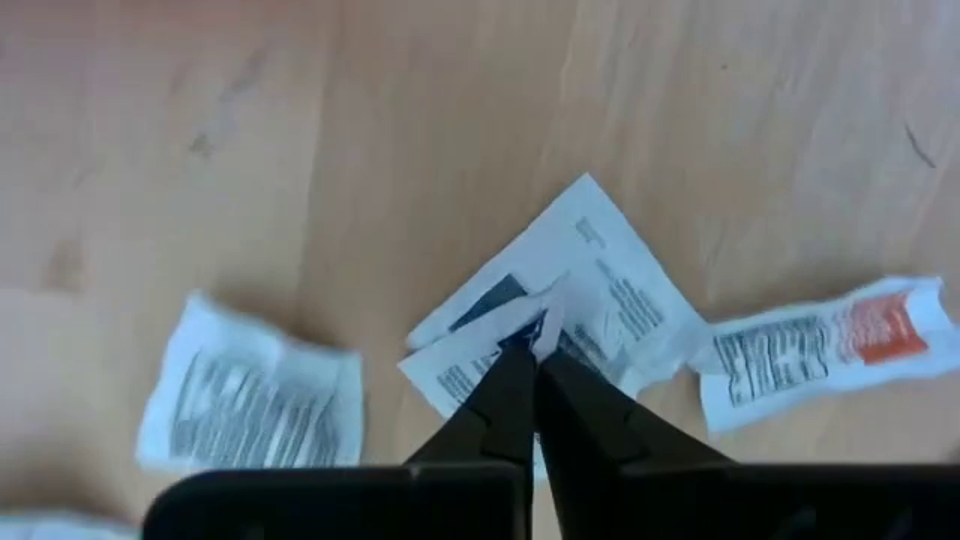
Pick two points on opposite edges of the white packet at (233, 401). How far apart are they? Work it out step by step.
Actual size ~ 4.7 cm
Edge pixels: (161, 376), (361, 446)
Apparent size = sqrt((361 - 161)**2 + (446 - 376)**2) = 212 px
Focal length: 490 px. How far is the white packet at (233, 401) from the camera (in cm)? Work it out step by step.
Depth = focal length * actual size / apparent size = 490 * 4.7 / 212 = 10.9 cm
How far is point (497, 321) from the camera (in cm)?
11.0
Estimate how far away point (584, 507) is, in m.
0.070
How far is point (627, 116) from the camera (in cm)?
10.2
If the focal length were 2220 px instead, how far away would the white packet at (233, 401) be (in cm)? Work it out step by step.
Depth = focal length * actual size / apparent size = 2220 * 4.7 / 212 = 49.2 cm
